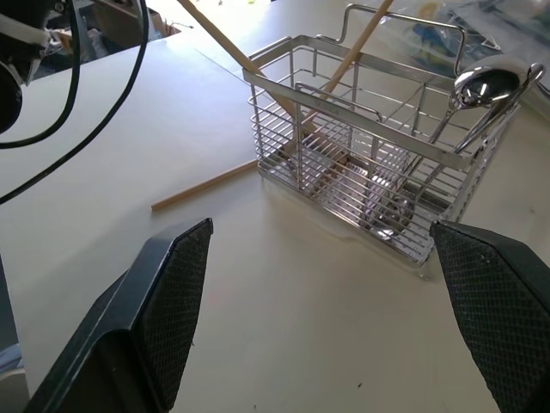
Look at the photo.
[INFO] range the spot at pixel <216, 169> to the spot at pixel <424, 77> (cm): 25
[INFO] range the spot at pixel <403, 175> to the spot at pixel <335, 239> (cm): 9
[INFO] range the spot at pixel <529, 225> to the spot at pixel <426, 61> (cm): 30
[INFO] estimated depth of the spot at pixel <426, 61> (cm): 51
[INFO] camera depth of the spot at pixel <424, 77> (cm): 27
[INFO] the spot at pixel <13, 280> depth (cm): 34
